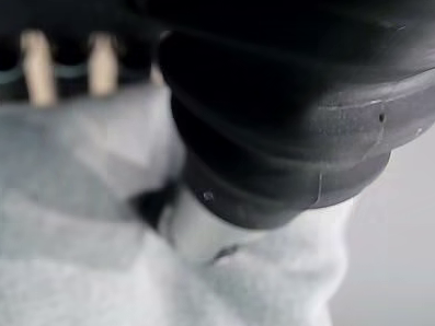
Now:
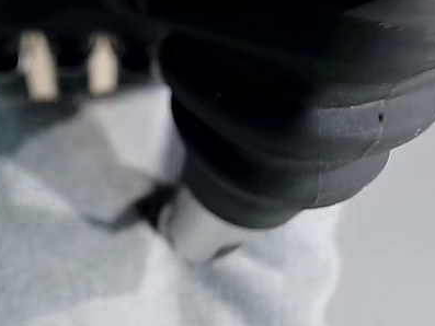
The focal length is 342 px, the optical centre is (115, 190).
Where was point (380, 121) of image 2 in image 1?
on the gripper
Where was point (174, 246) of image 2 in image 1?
moved
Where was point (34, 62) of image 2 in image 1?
moved
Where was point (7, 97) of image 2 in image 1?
on the gripper
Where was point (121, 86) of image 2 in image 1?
moved
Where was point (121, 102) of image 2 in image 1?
moved
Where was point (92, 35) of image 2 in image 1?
on the gripper
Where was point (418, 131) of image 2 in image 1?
on the gripper
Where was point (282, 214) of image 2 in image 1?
on the gripper
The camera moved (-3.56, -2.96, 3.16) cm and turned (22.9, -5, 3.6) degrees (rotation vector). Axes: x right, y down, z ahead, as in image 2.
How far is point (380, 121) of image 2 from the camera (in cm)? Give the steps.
Match in image 1: it moves with the camera, so can't triangulate
Depth by eye ≈ 6.1 cm
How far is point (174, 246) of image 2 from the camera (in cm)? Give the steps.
Match in image 1: it moved, so can't triangulate
Depth by eye ≈ 9.9 cm
